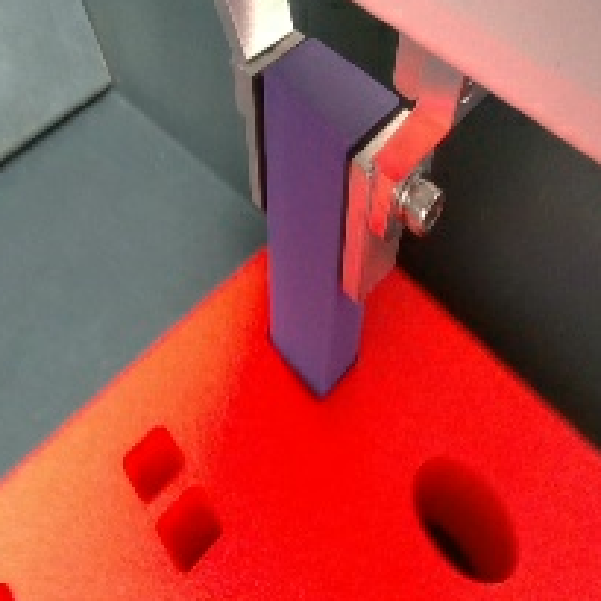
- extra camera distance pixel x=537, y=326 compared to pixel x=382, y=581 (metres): 0.057
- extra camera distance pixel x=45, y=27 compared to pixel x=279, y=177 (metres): 0.204
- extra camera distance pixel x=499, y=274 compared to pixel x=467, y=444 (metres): 0.041
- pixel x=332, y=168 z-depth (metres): 0.130
